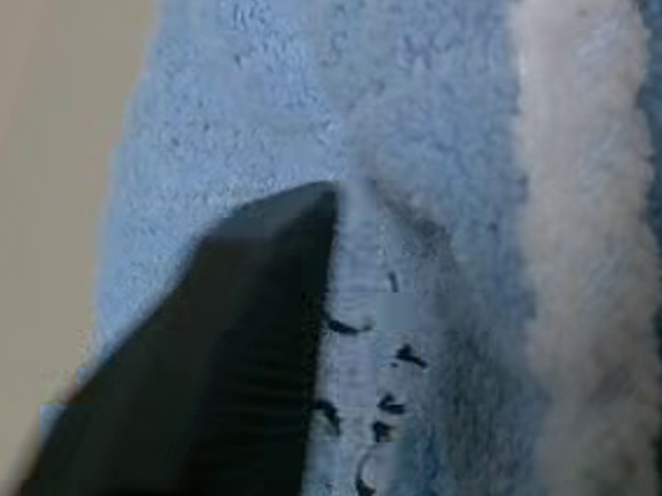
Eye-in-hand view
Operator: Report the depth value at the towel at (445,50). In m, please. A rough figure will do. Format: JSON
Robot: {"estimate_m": 0.08}
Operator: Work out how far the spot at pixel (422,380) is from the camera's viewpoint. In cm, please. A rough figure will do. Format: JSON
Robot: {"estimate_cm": 10}
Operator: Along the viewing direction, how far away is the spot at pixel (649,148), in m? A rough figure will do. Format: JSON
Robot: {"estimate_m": 0.06}
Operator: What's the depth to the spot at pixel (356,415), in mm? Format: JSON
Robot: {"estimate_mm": 112}
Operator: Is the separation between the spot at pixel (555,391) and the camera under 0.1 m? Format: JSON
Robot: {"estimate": true}
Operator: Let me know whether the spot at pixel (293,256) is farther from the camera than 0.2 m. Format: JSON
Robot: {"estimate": false}
